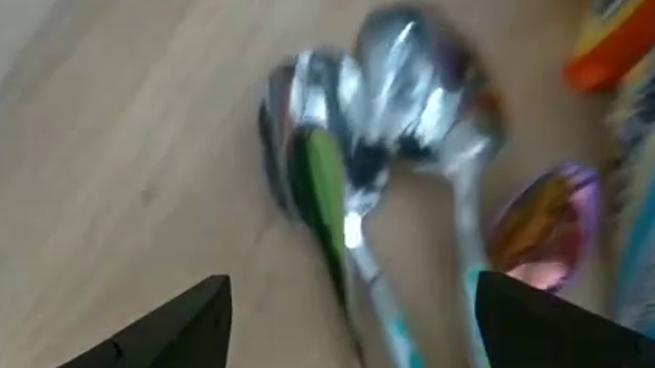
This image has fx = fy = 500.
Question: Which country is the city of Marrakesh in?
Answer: Morocco

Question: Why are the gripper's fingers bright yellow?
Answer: They aren't yellow; they're black.

Question: In this picture, how far from the camera is the spoons at (400,135)? Answer in a sentence.
Answer: The distance from the camera to the spoons at (400,135) is 0.147 meters.

Question: From this vantage point, how far off is point (532,0)? Answer in a sentence.
Answer: The distance from the camera to point (532,0) is 0.171 meters.

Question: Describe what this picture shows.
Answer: Several shiny metal spoons lie close together on a pale, wood-like surface, with a colourful iridescent one off to the right. Parts of some brightly coloured items show at the right edge, and two dark gripper fingers reach in from the bottom. The image is rather blurry.

Question: What's the camera's distance to point (607,306)? Answer in a sentence.
Answer: From where the picture was taken, point (607,306) is about 0.175 meters away.

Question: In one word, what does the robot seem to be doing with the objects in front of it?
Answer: Grasping

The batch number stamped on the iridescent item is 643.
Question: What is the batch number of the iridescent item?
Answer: 643

